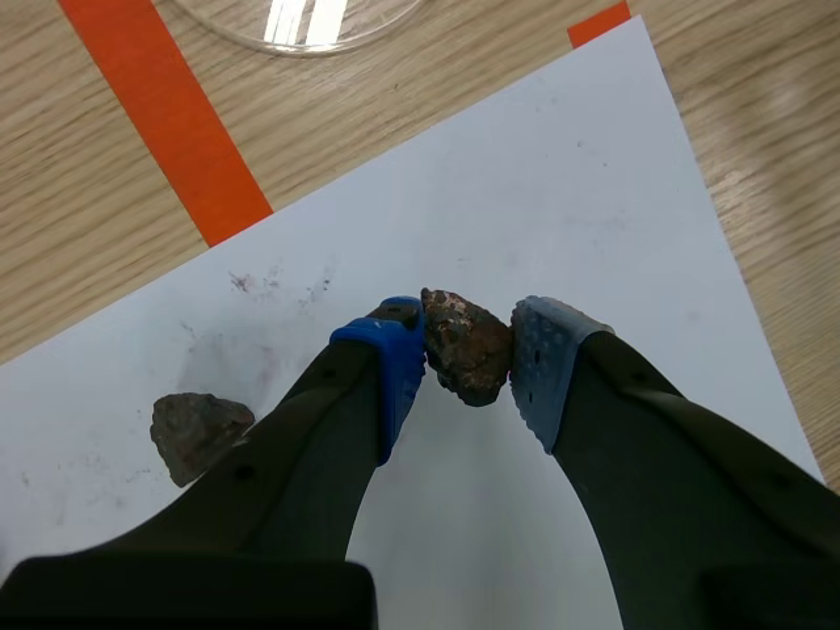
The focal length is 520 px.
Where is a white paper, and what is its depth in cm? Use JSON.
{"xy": [566, 196], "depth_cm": 15.3}
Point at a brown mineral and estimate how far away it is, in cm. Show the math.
Location: (466, 345)
Edges: (467, 301), (467, 404)
Size in pixels = 404 - 301 = 103 px
Actual size ≈ 2.8 cm
Distance from the camera = focal length × actual size / size in pixels = 520 × 2.8 / 103 = 14.1 cm
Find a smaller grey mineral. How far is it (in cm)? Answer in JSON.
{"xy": [197, 433], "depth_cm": 12.8}
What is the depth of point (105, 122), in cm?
13.3
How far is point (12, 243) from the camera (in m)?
0.14
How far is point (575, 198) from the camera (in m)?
0.15
